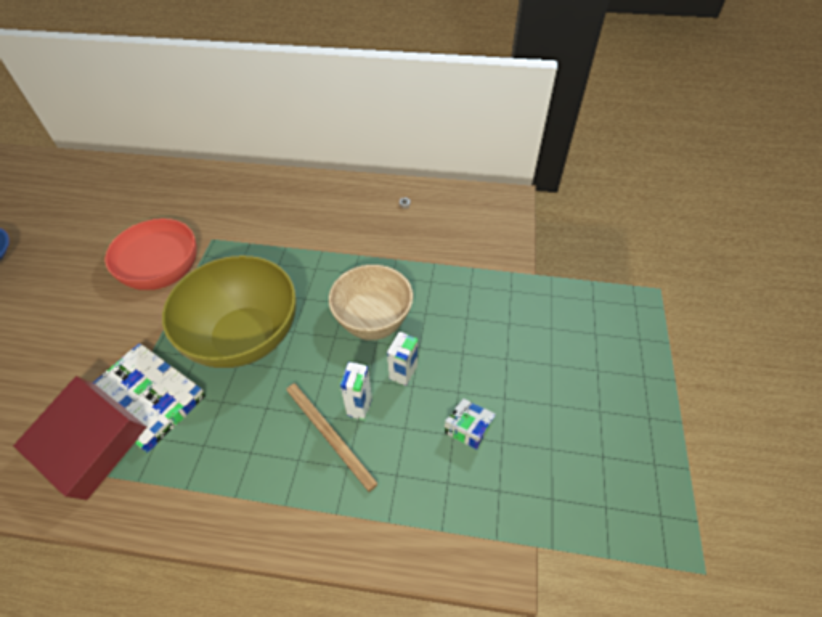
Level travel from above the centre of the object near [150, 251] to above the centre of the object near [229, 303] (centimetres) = 20.1
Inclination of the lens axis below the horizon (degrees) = 53
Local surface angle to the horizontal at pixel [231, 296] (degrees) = 42
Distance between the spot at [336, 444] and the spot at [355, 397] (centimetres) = 6.3
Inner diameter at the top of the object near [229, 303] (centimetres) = 15.4
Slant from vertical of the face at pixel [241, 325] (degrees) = 90
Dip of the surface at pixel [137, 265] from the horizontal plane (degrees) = 0
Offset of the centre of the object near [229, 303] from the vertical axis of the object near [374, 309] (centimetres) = 17.3
